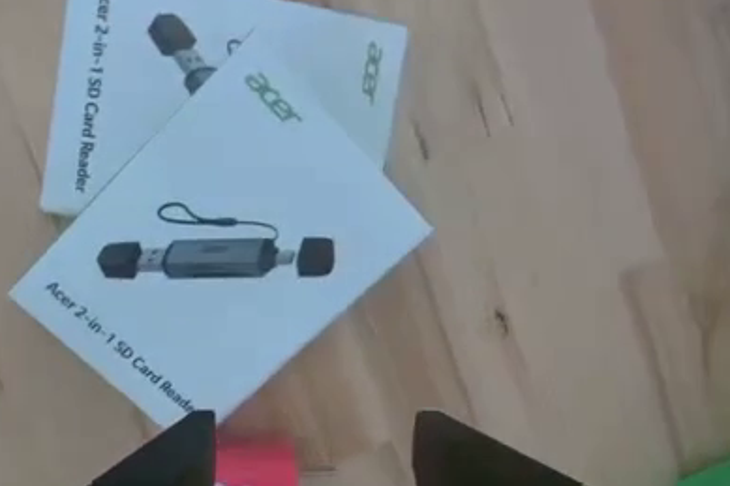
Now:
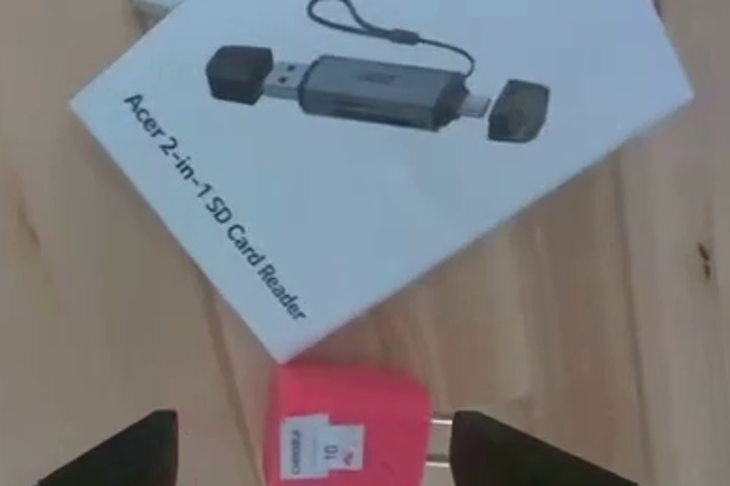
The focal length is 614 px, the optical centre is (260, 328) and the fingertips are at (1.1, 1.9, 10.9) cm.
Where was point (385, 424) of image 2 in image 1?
[264, 483]
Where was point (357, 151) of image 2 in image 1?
[211, 297]
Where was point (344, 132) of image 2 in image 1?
[200, 287]
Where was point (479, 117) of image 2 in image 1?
[289, 263]
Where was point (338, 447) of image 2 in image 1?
out of view
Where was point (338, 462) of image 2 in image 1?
out of view
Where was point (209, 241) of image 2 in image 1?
[120, 371]
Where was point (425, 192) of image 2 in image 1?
[264, 317]
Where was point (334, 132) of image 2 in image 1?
[194, 288]
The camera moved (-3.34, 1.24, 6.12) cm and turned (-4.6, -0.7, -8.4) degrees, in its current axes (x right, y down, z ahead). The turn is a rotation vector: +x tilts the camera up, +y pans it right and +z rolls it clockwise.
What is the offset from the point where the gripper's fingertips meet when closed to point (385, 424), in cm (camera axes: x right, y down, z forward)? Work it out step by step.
Same point in image 1: (264, 483)
Lens distortion: small
With the camera's turn undone = (264, 483) rotated by (4.6, 0.7, 8.4) degrees = (253, 431)
Disparity in x = 253 - 385 = -132 px
Pixels from centre = 253 - 260 = -7 px
Depth = (focal length * move right - pixels from centre * move ahead) / disparity = (614 * (-3.34) - (-7) * 6.12) / (-132) = (-2050.76 - (-42.84)) / (-132) = -2007.92 / (-132) = 15.2 cm
Right of the camera = (x - centre x) * depth / focal length = (385 - 260) * 15.2 / 614 = 3.1 cm
Down from the camera = (y - centre y) * depth / focal length = (424 - 328) * 15.2 / 614 = 2.4 cm
From the fingertips = (right, down, depth) - fingertips = (3.1, 2.4, 15.2) - (1.1, 1.9, 10.9) = (2.0, 0.5, 4.3) cm
Would the fingertips close on that exact spot? no
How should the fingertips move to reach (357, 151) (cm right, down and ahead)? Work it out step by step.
Same point in image 1: (211, 297)
Lens distortion: small
With the camera's turn undone = (211, 297) rotated by (4.6, 0.7, 8.4) degrees = (227, 241)
Disparity in x = 227 - 357 = -130 px
Pixels from centre = 227 - 260 = -33 px
Depth = (focal length * move right - pixels from centre * move ahead) / disparity = (614 * (-3.34) - (-33) * 6.12) / (-130) = (-2050.76 - (-201.96)) / (-130) = -1848.8 / (-130) = 14.2 cm
Right of the camera = (x - centre x) * depth / focal length = (357 - 260) * 14.2 / 614 = 2.2 cm
Down from the camera = (y - centre y) * depth / focal length = (151 - 328) * 14.2 / 614 = -4.1 cm
From the fingertips = (right, down, depth) - fingertips = (2.2, -4.1, 14.2) - (1.1, 1.9, 10.9) = (1.1, -6.0, 3.3) cm
Would the fingertips close on that exact spot? no
